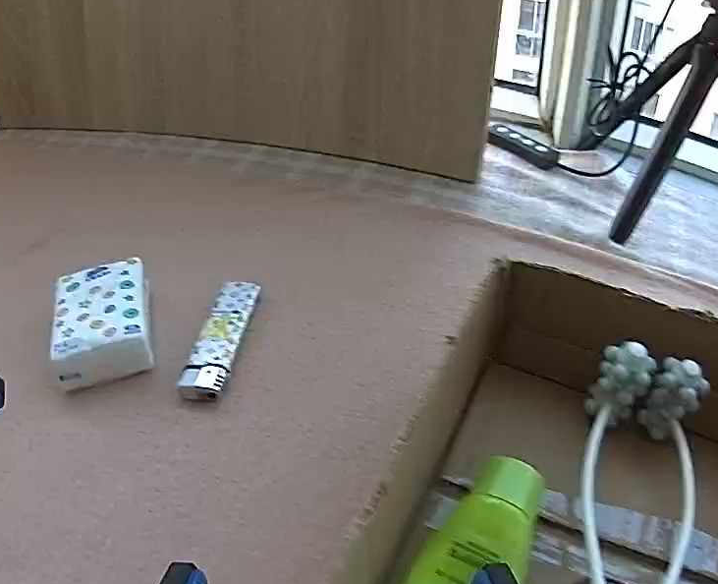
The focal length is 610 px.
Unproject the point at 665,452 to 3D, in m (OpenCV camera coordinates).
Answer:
(0.148, 0.070, 0.257)

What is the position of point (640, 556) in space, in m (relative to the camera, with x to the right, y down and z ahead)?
(0.121, 0.105, 0.218)

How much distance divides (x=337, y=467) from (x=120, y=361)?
4.99 inches

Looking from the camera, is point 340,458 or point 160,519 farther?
point 340,458

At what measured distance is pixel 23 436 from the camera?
0.906 ft

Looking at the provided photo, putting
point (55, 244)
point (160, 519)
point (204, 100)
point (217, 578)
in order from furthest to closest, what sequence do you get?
point (204, 100) > point (55, 244) > point (160, 519) > point (217, 578)

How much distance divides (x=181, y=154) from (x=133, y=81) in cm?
10.1

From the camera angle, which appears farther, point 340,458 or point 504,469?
point 340,458

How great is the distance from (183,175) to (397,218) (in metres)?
0.184

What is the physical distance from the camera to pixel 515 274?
0.273 meters

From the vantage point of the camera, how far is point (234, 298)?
1.101 feet

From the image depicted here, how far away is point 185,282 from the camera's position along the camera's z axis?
365 millimetres

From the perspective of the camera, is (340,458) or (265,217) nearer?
(340,458)

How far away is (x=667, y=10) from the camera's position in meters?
0.424

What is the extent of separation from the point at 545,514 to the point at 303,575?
0.344 ft

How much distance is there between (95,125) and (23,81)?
12.2cm

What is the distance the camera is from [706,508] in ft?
0.763

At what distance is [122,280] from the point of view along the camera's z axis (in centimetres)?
32.4

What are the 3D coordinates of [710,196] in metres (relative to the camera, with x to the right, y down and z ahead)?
(0.306, -0.099, 0.468)

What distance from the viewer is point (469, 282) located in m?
0.359

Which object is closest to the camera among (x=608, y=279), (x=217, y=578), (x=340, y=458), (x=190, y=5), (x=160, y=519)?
(x=217, y=578)

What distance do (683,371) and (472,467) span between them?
0.104 m

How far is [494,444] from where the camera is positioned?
0.864 feet
